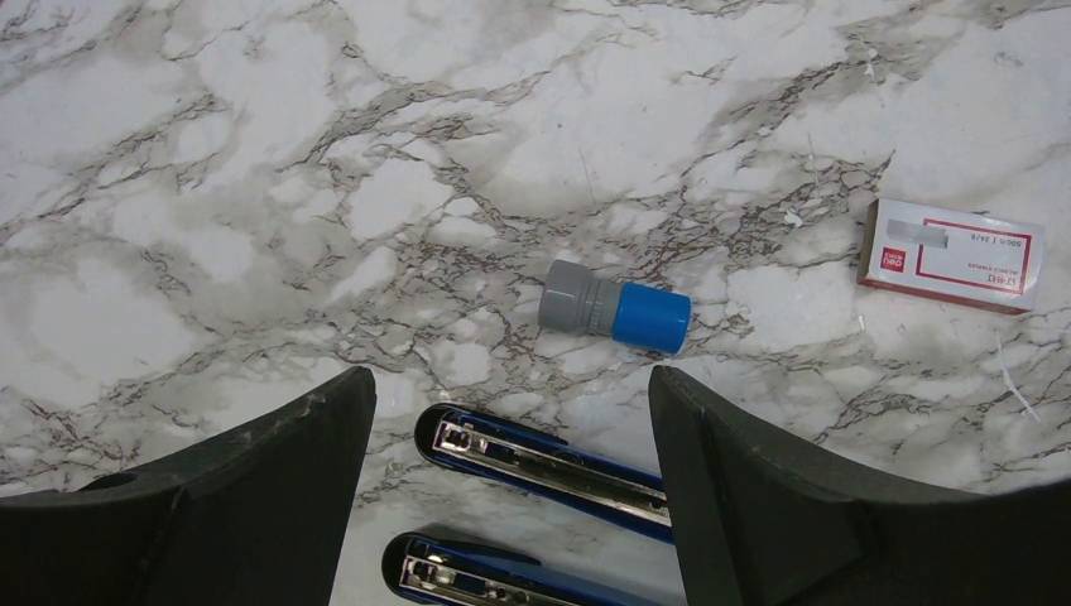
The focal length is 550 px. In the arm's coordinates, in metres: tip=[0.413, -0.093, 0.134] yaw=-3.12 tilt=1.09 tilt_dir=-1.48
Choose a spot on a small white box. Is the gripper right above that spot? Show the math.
Small white box: at (946, 255)
Where the gripper would land: (555, 400)
Offset right in the picture ≈ 0.175 m
Offset up in the picture ≈ 0.060 m
Picture right, in the arm's axes = (cos(yaw), sin(yaw)) = (cos(-3.12), sin(-3.12)) = (-1.000, -0.022)
Picture up, in the arm's axes = (-sin(yaw), cos(yaw)) = (0.022, -1.000)
Move = offset right * picture right + offset up * picture up = 0.175 * (-1.000, -0.022) + 0.060 * (0.022, -1.000) = (-0.174, -0.064) m
Goal = tip + move = (0.413, -0.093) + (-0.174, -0.064) = (0.239, -0.157) m
Distance to move = sqrt((-0.174)^2 + (-0.064)^2) = 0.185 m
Lined up (within 0.02 m)? 0.185 >= 0.02, so no
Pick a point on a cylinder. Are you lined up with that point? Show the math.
Cylinder: at (630, 312)
Where the gripper would land: (555, 400)
Offset right in the picture ≈ 0.036 m
Offset up in the picture ≈ 0.035 m
Picture right, in the arm's axes = (cos(yaw), sin(yaw)) = (cos(-3.12), sin(-3.12)) = (-1.000, -0.022)
Picture up, in the arm's axes = (-sin(yaw), cos(yaw)) = (0.022, -1.000)
Move = offset right * picture right + offset up * picture up = 0.036 * (-1.000, -0.022) + 0.035 * (0.022, -1.000) = (-0.035, -0.036) m
Goal = tip + move = (0.413, -0.093) + (-0.035, -0.036) = (0.378, -0.129) m
Distance to move = sqrt((-0.035)^2 + (-0.036)^2) = 0.050 m
Lined up (within 0.02 m)? 0.050 >= 0.02, so no
